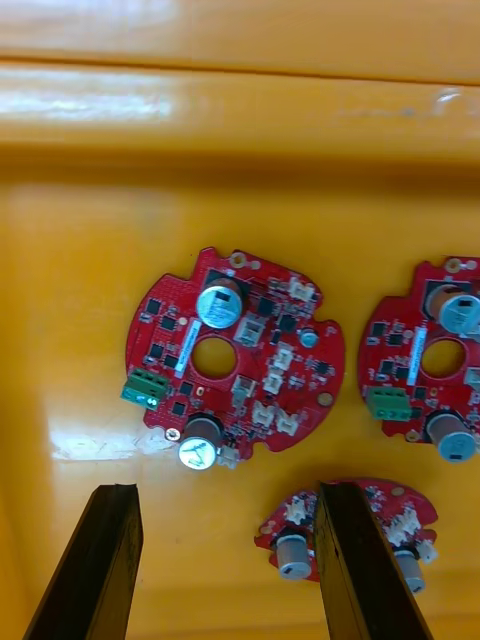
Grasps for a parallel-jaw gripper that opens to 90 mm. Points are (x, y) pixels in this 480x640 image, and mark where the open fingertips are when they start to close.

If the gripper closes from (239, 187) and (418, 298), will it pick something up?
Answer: No

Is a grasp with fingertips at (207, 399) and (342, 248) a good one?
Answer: No

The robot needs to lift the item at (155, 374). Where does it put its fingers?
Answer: [[175, 275], [368, 340]]

